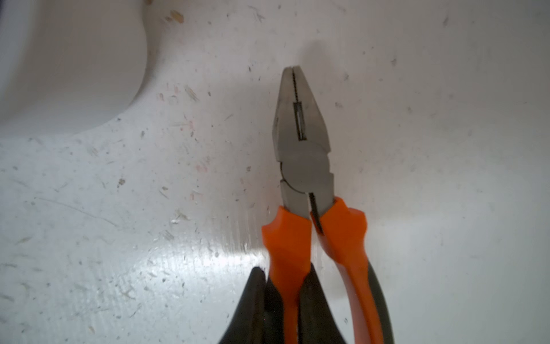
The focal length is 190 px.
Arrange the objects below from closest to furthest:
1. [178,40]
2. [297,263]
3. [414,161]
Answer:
[297,263], [178,40], [414,161]

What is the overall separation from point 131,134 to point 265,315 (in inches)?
4.20

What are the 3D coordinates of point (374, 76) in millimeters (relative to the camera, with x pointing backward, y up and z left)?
(-122, 54, -61)

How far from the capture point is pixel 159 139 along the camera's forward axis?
107 mm

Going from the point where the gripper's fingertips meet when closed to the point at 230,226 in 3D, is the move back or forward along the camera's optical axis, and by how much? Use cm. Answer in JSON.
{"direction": "forward", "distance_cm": 2.3}

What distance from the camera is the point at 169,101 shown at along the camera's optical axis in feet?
0.348

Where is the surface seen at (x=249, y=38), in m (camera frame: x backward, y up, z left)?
(-0.109, 0.069, 0.016)

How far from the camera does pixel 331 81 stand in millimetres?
118

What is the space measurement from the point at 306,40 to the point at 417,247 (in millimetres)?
152

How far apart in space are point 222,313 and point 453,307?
0.174 metres

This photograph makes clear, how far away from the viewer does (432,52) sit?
12.6 centimetres

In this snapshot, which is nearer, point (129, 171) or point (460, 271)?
point (129, 171)

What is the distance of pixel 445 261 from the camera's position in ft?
0.471

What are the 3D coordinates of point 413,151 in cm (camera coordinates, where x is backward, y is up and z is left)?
(-13.1, 1.1, -9.2)

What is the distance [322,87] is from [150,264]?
14.3 cm

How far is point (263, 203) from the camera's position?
4.70 inches

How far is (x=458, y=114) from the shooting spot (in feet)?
0.436

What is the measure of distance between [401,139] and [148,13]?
163 mm

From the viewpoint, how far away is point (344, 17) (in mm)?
115

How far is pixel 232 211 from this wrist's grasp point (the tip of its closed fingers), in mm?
44

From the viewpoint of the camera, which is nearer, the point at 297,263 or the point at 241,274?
the point at 297,263

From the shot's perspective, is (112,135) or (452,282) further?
(452,282)

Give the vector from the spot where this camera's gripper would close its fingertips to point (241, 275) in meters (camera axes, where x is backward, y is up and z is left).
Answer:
(-0.027, -0.013, 0.023)

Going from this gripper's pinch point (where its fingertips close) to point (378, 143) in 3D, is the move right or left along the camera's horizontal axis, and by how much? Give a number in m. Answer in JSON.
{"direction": "right", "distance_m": 0.066}

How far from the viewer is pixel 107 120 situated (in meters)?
0.098

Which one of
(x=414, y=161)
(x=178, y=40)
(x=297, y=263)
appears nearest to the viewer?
(x=297, y=263)

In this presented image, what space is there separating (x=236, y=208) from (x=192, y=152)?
40mm
